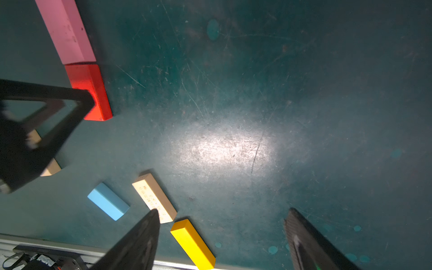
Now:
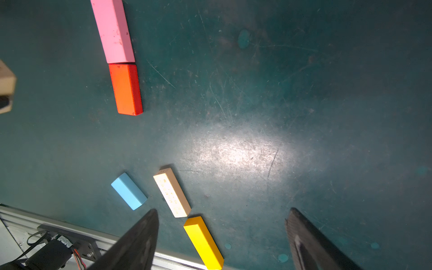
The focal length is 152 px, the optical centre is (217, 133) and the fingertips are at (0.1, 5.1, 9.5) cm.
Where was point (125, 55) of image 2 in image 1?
[82, 54]
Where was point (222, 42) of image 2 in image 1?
[190, 34]
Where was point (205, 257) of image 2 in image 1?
[196, 258]
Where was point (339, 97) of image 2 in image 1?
[315, 86]
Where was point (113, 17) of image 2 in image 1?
[62, 10]
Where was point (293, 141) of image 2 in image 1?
[273, 135]
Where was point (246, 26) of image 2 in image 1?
[215, 15]
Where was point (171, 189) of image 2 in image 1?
[153, 195]
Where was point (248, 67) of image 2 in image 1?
[220, 60]
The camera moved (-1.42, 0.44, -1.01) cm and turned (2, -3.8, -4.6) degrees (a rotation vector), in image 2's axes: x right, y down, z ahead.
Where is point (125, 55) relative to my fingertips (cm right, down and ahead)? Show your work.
In image 1: (82, 54)
Lens distortion: small
Corrected for the turn = (82, 54) rotated by (-2, 3.8, 4.6) degrees = (107, 55)
Parallax in x = 107 - 125 = -18 px
Pixels from centre = 107 - 217 = -110 px
Depth = (focal length × move right - pixels from centre × move ahead) / parallax = (152 × (-1.42) - (-110) × (-1.01)) / (-18) = (-215.84 - 111.1) / (-18) = -326.94 / (-18) = 18.2 cm
Right of the camera ≈ -11.2 cm
Down from the camera ≈ -8.7 cm
Offset = (right, down, depth) - fingertips = (-11.2, -8.7, 18.2) - (0.1, 5.1, 9.5) = (-11.3, -13.8, 8.7) cm
Would the fingertips close on that exact spot? no
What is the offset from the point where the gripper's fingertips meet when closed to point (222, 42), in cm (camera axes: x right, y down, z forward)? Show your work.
In image 1: (190, 34)
Lens distortion: small
Corrected for the turn = (190, 34) rotated by (-2, 3.8, 4.6) degrees = (208, 41)
Parallax in x = 208 - 222 = -14 px
Pixels from centre = 208 - 217 = -9 px
Depth = (focal length × move right - pixels from centre × move ahead) / parallax = (152 × (-1.42) - (-9) × (-1.01)) / (-14) = (-215.84 - 9.09) / (-14) = -224.93 / (-14) = 16.1 cm
Right of the camera ≈ 0.5 cm
Down from the camera ≈ -9.0 cm
Offset = (right, down, depth) - fingertips = (0.5, -9.0, 16.1) - (0.1, 5.1, 9.5) = (0.4, -14.1, 6.6) cm
Would the fingertips close on that exact spot? no
